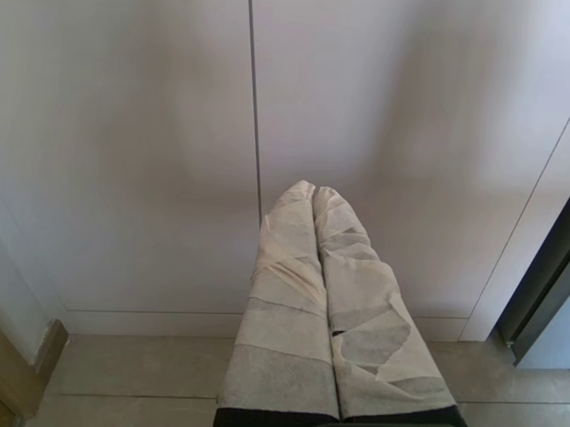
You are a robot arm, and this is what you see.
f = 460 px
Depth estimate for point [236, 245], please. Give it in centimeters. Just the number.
88.6
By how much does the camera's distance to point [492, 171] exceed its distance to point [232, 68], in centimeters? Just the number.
13.0
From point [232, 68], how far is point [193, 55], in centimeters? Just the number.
5.4
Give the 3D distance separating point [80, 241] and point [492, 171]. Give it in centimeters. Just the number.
73.6
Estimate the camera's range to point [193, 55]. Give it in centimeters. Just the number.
62.0
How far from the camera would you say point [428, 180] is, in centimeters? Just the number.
77.8
